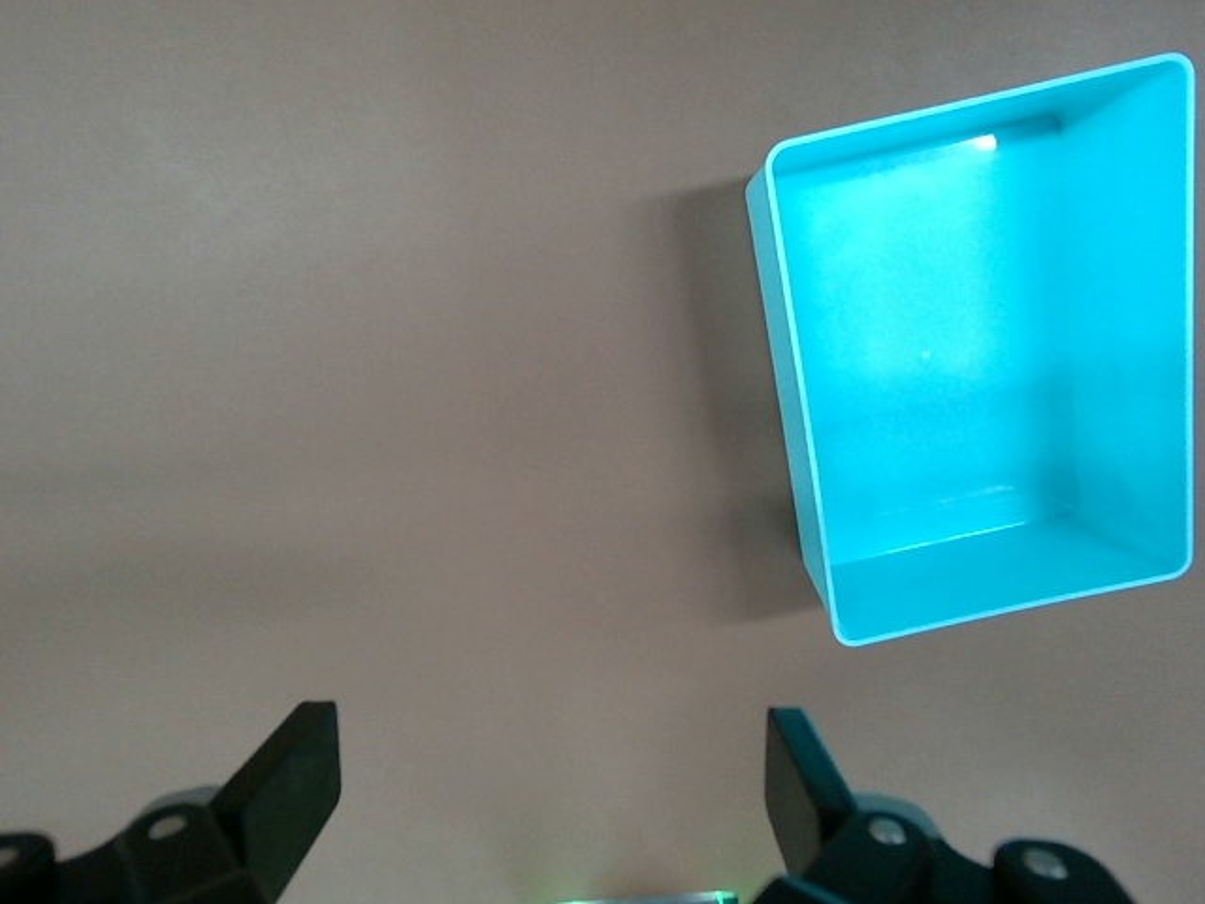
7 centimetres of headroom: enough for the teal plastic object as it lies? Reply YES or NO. NO.
